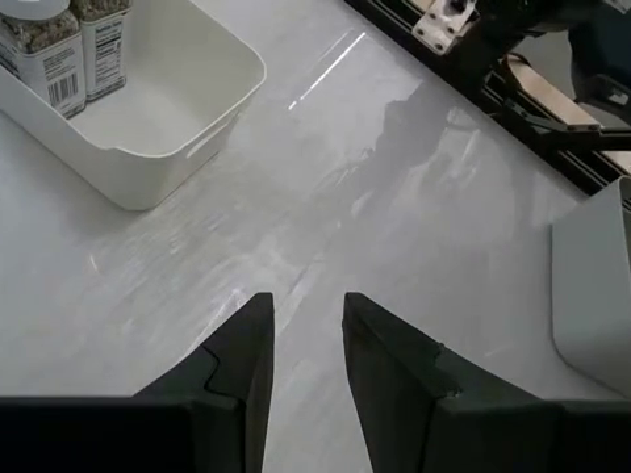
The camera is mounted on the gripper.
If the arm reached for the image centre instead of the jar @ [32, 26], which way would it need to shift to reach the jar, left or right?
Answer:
Left
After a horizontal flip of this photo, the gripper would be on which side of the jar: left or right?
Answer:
Left
